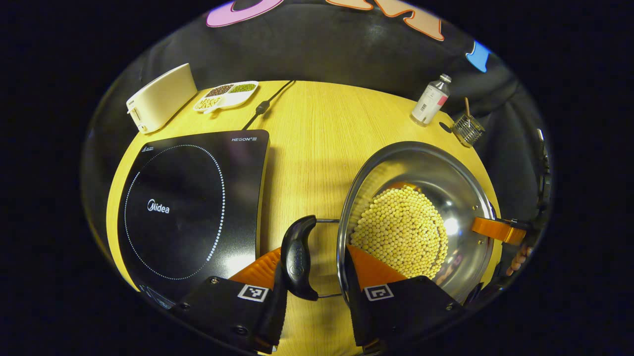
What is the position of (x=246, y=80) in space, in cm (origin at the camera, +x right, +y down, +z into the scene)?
(-22.0, -35.3, 36.4)

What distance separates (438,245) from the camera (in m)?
0.17

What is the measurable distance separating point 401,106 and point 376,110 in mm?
125

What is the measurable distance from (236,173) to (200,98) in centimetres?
40.3

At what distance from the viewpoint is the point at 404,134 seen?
0.974 ft

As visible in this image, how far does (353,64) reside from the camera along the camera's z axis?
0.33 m

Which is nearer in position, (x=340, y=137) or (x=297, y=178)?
(x=297, y=178)

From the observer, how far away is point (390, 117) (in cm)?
32.4

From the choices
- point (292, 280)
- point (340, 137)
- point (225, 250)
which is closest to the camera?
point (292, 280)

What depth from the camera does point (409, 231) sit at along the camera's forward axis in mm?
182

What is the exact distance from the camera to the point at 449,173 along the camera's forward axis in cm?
17.8

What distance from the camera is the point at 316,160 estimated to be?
23.3cm

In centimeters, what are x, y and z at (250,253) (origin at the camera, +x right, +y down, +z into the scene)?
(-5.9, 7.4, 11.7)

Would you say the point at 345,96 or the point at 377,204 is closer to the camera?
the point at 377,204

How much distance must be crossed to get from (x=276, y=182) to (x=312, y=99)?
249mm

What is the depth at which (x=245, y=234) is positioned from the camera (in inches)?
4.92

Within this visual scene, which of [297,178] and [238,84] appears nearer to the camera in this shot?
[297,178]

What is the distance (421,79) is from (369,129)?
34.3 cm

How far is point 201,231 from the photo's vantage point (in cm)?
11.8

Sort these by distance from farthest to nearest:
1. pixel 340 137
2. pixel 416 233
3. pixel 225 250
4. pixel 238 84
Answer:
pixel 238 84
pixel 340 137
pixel 416 233
pixel 225 250

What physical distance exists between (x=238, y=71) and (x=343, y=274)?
0.57 m

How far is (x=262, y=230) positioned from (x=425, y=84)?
61.8 cm

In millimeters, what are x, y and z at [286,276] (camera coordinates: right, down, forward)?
(-23, 79, 93)
